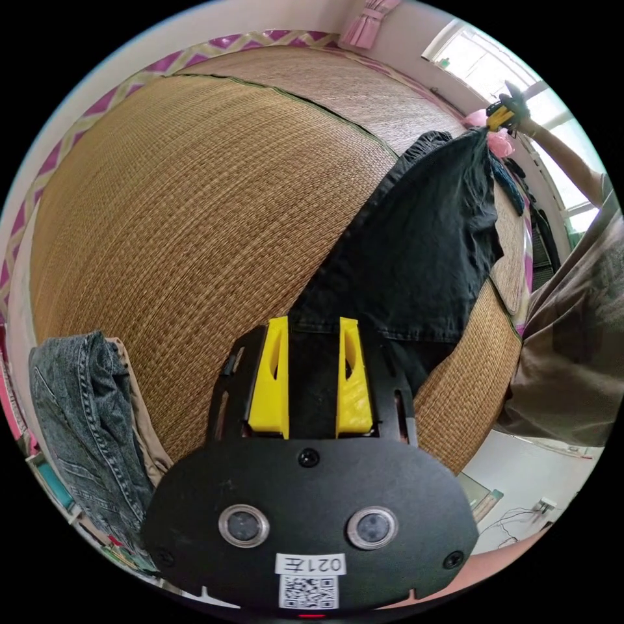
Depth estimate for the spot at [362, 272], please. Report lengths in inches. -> 8.4 inches, roughly.
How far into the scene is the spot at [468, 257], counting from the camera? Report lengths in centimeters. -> Close to 24.9 centimeters.
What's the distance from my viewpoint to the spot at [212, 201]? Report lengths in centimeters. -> The camera is 18.6 centimeters from the spot at [212, 201].
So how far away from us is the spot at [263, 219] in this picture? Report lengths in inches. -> Its depth is about 7.8 inches.
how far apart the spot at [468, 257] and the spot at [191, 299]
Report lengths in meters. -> About 0.427 meters.
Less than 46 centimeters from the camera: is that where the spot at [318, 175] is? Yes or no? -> Yes
